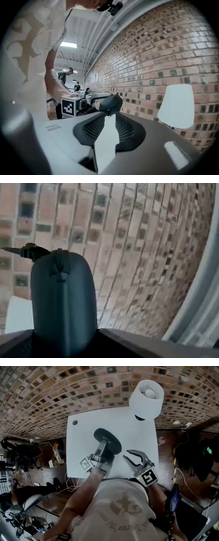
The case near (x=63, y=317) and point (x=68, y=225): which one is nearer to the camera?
the case near (x=63, y=317)
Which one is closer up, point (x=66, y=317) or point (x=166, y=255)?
point (x=66, y=317)
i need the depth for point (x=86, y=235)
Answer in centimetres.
approx. 44.3 centimeters
